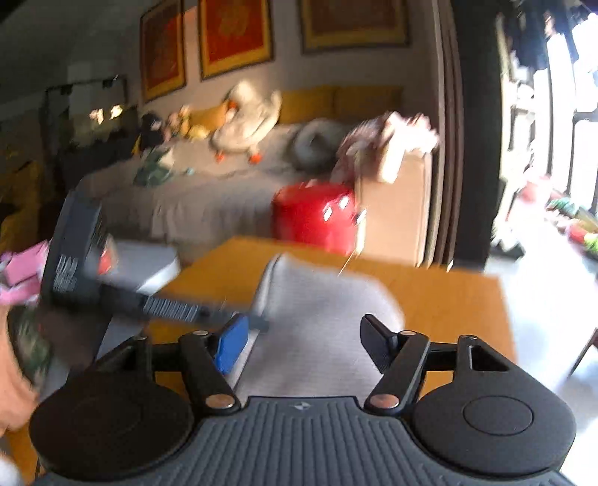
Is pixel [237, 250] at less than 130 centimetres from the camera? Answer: Yes
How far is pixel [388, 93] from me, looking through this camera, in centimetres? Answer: Approximately 135.5 centimetres.
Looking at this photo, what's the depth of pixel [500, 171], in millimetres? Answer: 1063 millimetres from the camera.
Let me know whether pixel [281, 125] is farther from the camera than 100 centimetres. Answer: Yes
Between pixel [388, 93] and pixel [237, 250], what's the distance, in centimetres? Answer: Looks like 137.2 centimetres.
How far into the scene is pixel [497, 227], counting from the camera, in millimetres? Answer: The depth is 1425 millimetres.
